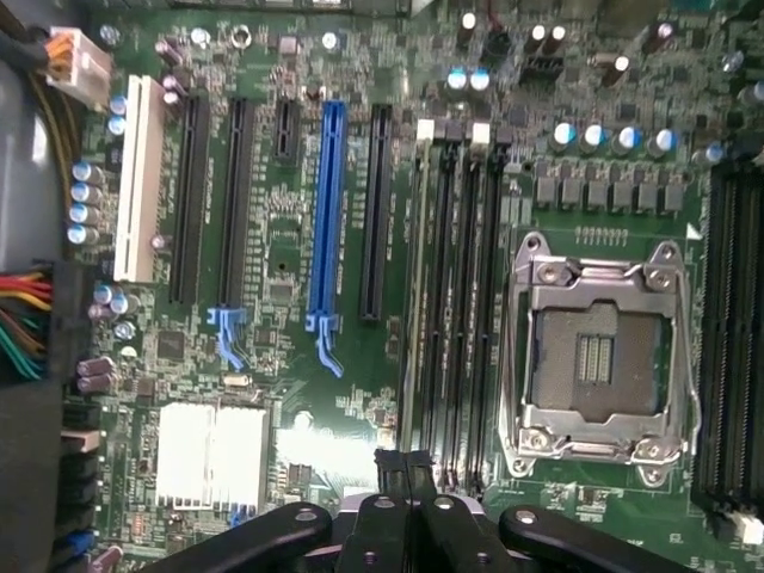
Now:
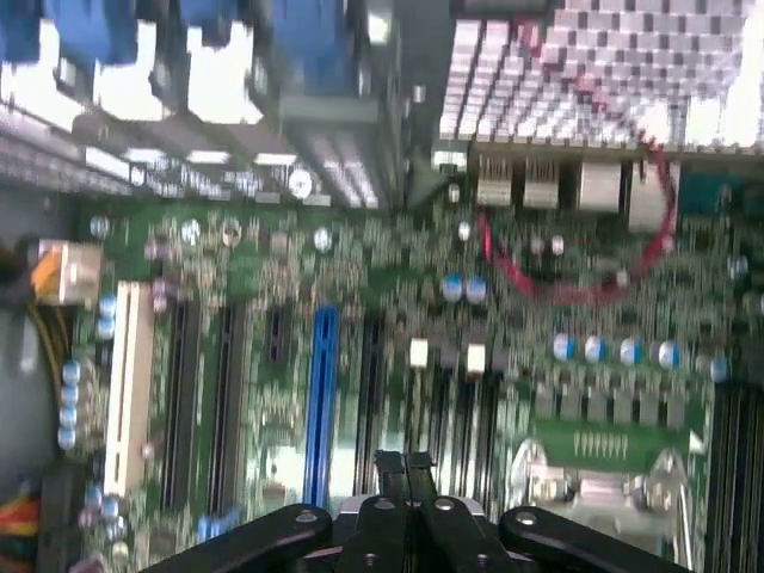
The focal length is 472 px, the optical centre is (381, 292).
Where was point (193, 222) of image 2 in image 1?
[203, 31]
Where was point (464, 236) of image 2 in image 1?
[470, 24]
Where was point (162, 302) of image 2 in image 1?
[173, 97]
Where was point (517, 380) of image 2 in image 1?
[520, 173]
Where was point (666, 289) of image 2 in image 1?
[664, 85]
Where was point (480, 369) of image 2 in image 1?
[486, 144]
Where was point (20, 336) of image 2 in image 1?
[31, 127]
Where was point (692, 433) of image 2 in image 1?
[689, 225]
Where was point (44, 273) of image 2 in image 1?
[57, 48]
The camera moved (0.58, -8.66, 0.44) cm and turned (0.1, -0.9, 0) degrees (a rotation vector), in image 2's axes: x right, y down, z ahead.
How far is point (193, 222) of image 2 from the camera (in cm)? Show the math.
Match in image 1: (203, 31)
Lens distortion: small
Corrected for the turn = (203, 31) rotated by (-0.1, 0.9, 0) degrees = (212, 34)
Disparity in y = 34 - 222 = -188 px
Pixels from centre = 34 - 292 = -258 px
Depth = (focal length * move down - pixels from centre * move ahead) / disparity = (472 * (-8.66) - (-258) * 0.44) / (-188) = (-4087.52 - (-113.52)) / (-188) = -3974 / (-188) = 21.1 cm
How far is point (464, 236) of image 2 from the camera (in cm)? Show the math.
Match in image 1: (470, 24)
Lens distortion: small
Corrected for the turn = (470, 24) rotated by (-0.1, 0.9, 0) degrees = (478, 24)
Disparity in y = 24 - 236 = -212 px
Pixels from centre = 24 - 292 = -268 px
Depth = (focal length * move down - pixels from centre * move ahead) / disparity = (472 * (-8.66) - (-268) * 0.44) / (-212) = (-4087.52 - (-117.92)) / (-212) = -3969.6 / (-212) = 18.7 cm
